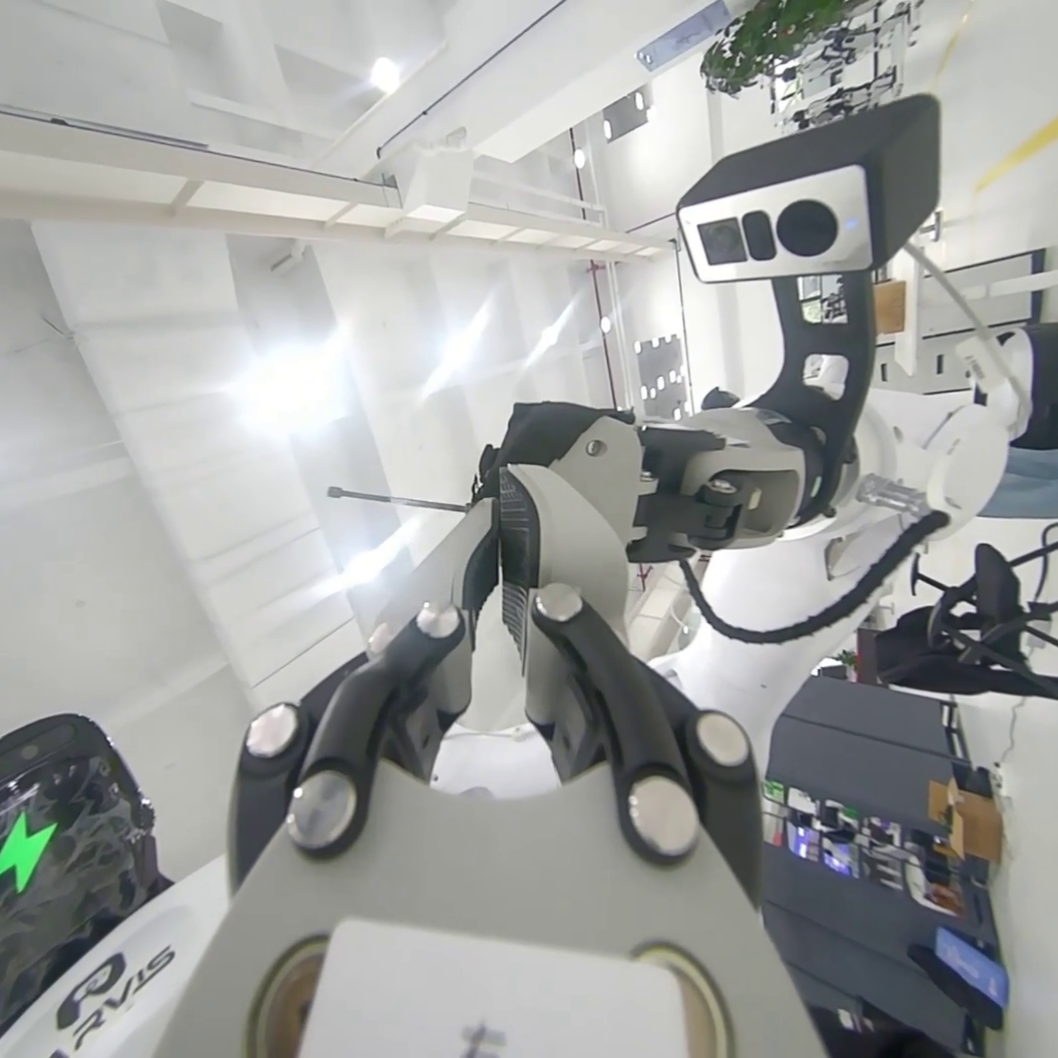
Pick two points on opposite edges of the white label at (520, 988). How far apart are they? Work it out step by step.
True size ~ 3.6 cm
Endpoints: (318, 988), (678, 988)
Size in the image = 678 - 318 = 360 px
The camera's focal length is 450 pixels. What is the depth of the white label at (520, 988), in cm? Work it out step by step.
Depth = focal length * true size / size in the image = 450 * 3.6 / 360 = 4.5 cm
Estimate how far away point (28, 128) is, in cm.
287.1
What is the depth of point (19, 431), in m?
3.579
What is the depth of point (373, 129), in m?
5.031
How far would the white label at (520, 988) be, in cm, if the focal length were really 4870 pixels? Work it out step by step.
Depth = focal length * true size / size in the image = 4870 * 3.6 / 360 = 48.7 cm
